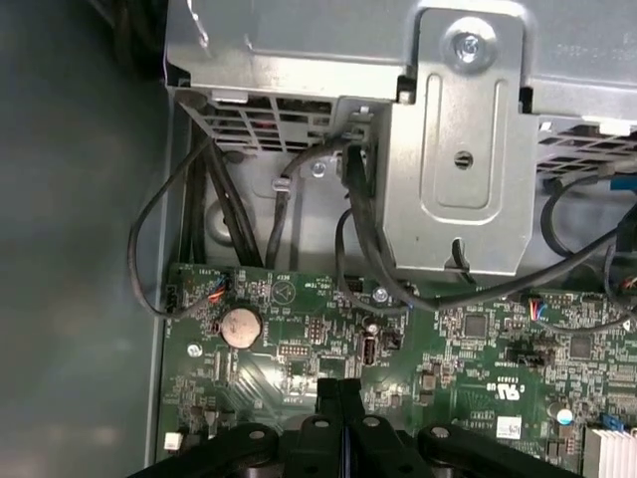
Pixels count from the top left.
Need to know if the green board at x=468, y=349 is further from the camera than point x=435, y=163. yes
